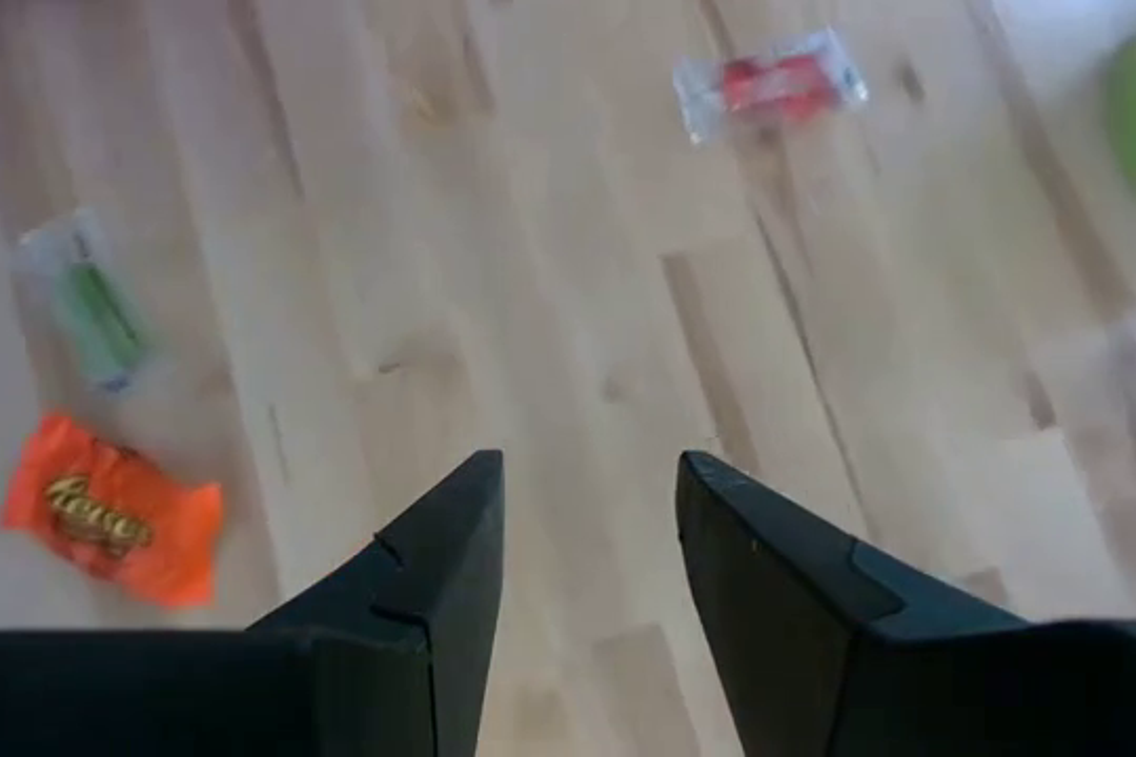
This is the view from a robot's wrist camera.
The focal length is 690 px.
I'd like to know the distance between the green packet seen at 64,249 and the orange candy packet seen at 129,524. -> Approx. 12.0 centimeters.
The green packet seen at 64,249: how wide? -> Approx. 2.8 centimeters.
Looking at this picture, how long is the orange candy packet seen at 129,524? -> Approx. 7.8 centimeters.
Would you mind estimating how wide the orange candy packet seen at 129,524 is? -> Approx. 4.6 centimeters.
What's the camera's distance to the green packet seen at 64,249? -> Approx. 27.6 centimeters.
